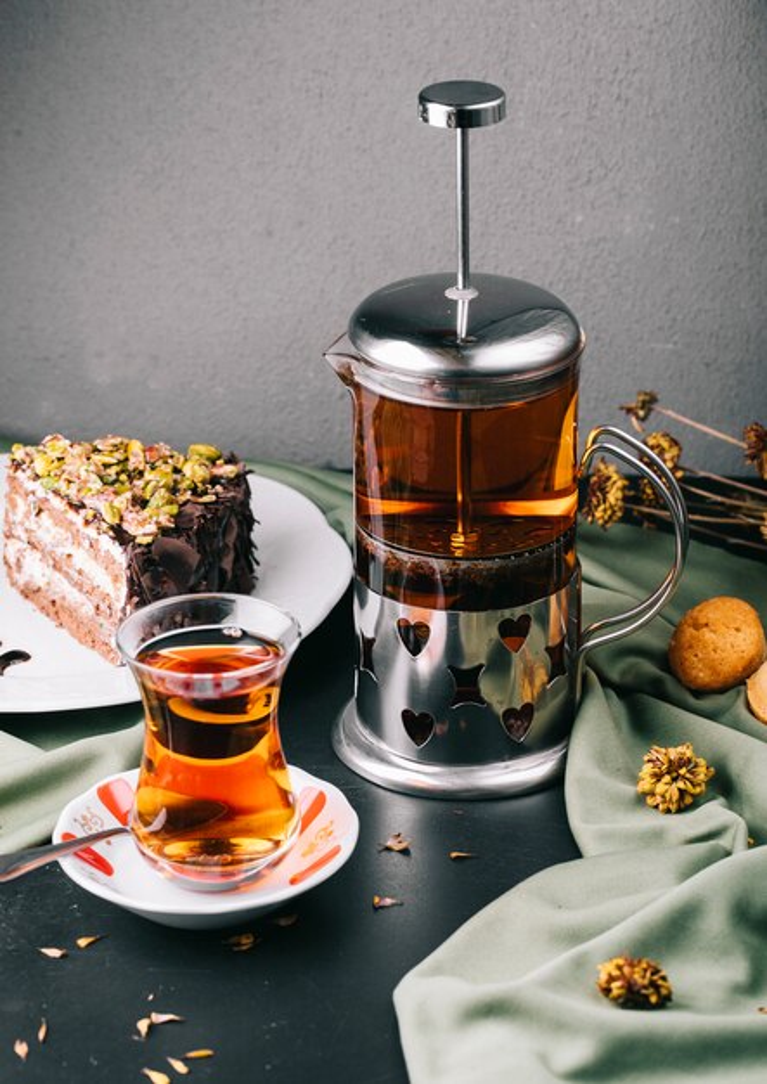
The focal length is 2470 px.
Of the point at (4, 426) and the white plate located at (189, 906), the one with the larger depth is the point at (4, 426).
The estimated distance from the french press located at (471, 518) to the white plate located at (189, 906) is 185 millimetres.
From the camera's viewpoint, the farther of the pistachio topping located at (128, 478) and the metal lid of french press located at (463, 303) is the pistachio topping.
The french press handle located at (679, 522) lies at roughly 955 millimetres from the camera.
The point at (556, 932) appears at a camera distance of 874 millimetres.
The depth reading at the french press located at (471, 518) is 934 millimetres.
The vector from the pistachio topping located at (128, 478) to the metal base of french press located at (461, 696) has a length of 205 millimetres.
